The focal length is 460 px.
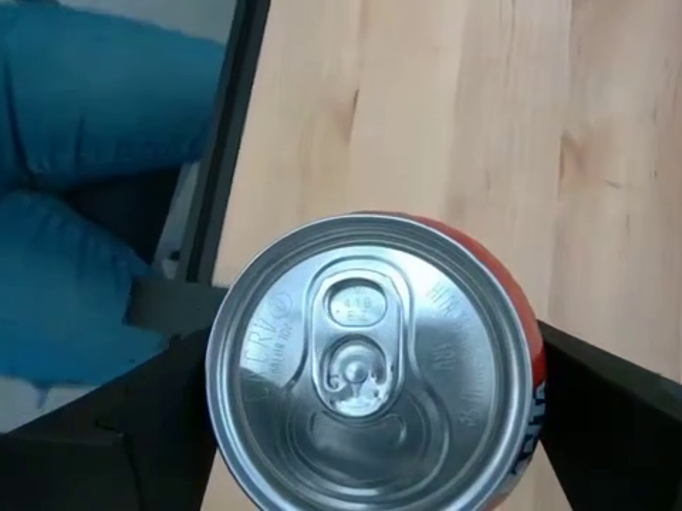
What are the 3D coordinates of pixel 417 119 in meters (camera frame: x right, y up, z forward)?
(0.035, 0.062, 0.211)

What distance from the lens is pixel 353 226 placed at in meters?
0.082

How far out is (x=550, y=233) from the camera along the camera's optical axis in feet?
0.614

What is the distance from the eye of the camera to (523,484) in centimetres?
17.1

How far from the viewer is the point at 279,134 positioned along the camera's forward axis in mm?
225

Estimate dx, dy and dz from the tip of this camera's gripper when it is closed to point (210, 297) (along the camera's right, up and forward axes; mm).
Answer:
(-68, 0, 97)

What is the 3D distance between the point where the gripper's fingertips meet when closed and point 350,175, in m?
0.117

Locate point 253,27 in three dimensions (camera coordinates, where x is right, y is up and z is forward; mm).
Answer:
(-46, 120, 240)

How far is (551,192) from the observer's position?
0.191 m

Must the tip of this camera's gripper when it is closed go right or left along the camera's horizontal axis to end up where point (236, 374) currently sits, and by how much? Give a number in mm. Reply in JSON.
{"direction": "left", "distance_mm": 28}

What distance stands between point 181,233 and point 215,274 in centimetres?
3.1

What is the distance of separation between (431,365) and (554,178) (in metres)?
0.145

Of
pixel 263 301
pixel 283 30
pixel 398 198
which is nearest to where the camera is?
pixel 263 301

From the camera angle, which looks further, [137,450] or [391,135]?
[391,135]

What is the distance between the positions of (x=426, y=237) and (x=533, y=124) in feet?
0.479

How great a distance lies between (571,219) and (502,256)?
0.031 metres

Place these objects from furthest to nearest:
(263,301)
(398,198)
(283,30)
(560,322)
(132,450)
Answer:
(283,30)
(398,198)
(560,322)
(263,301)
(132,450)

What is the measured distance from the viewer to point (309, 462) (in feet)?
0.250

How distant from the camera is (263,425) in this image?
0.078 m

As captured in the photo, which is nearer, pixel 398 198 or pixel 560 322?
pixel 560 322

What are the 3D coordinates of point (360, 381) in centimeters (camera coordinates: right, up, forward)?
(0.3, -2.1, 7.7)

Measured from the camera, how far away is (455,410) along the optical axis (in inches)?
2.96

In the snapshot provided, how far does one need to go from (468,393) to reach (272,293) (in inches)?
1.48

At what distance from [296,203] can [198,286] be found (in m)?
0.059

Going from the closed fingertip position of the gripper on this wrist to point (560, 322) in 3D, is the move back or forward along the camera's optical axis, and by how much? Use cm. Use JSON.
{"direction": "forward", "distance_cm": 7.0}

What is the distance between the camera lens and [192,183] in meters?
0.233
